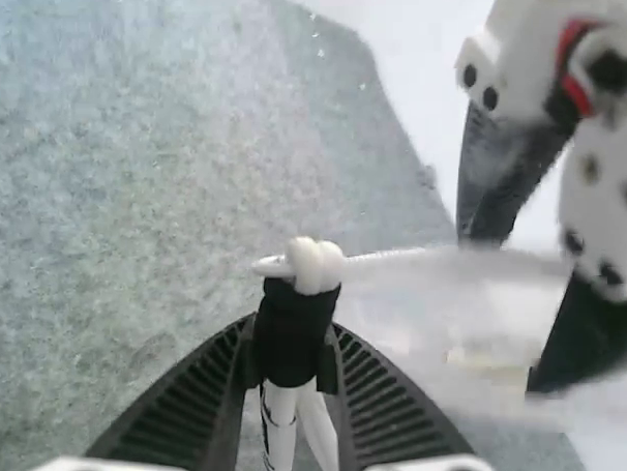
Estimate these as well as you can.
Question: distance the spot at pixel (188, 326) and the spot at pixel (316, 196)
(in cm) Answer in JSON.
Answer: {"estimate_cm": 17.9}

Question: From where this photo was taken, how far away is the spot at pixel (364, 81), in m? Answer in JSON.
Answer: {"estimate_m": 0.596}

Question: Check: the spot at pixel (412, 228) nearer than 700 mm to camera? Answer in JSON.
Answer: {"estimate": true}

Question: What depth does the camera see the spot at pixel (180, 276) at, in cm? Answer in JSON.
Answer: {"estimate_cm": 28.4}

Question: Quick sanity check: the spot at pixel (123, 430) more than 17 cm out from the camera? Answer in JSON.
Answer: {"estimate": false}

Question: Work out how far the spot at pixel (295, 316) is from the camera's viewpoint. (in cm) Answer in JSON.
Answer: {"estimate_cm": 11.7}

